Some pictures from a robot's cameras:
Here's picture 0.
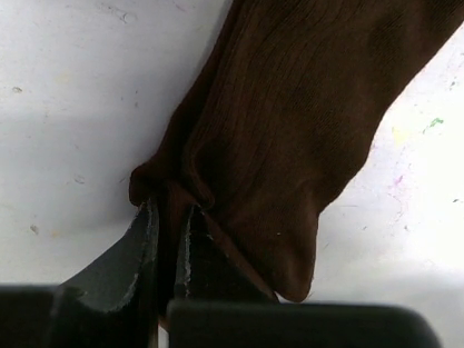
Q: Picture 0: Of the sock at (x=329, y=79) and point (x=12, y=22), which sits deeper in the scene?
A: The sock at (x=329, y=79)
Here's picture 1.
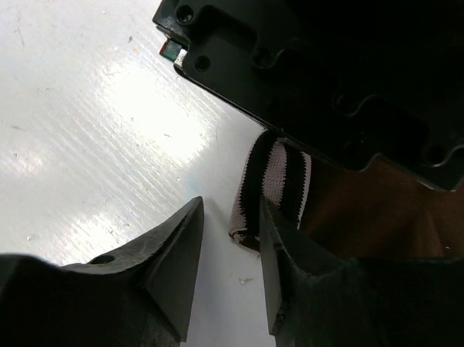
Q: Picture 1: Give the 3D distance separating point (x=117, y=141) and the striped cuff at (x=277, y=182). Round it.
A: 3 inches
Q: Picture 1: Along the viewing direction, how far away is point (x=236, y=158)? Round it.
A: 7 inches
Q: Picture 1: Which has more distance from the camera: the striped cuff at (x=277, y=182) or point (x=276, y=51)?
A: The striped cuff at (x=277, y=182)
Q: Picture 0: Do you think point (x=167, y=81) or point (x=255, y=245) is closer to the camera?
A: Point (x=167, y=81)
